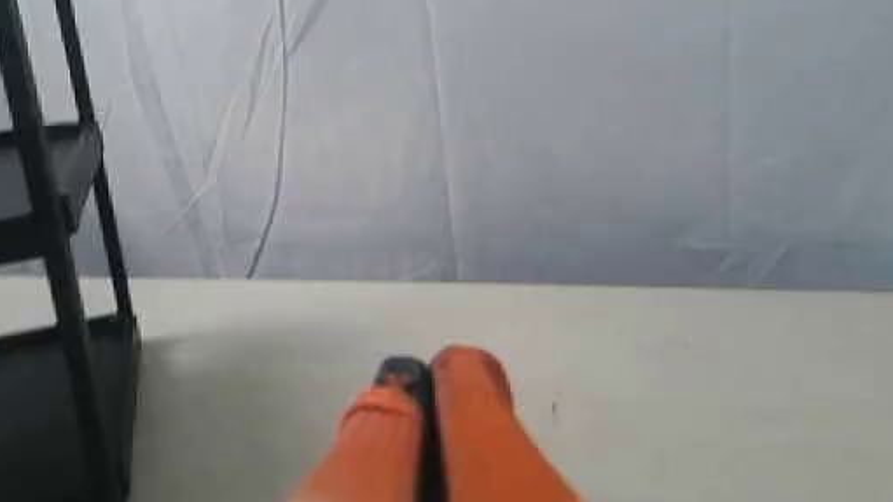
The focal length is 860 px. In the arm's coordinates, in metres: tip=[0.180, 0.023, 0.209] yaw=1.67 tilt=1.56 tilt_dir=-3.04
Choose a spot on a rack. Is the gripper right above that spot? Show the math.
Rack: at (48, 207)
Going straight down, the gripper lands: below the picture
Offset right in the picture ≈ -0.198 m
Offset up in the picture ≈ 0.295 m
Picture right, in the arm's axes = (cos(yaw), sin(yaw)) = (cos(1.67), sin(1.67)) = (-0.099, 0.995)
Picture up, in the arm's axes = (-sin(yaw), cos(yaw)) = (-0.995, -0.099)
Move = offset right · picture right + offset up · picture up = -0.198 · (-0.099, 0.995) + 0.295 · (-0.995, -0.099) = (-0.274, -0.226) m
New position = tip + move = (0.180, 0.023) + (-0.274, -0.226) = (-0.094, -0.203) m
Distance to move = √((-0.274)² + (-0.226)²) = 0.355 m
Lined up (within 0.02 m)? 0.355 ≥ 0.02, so no
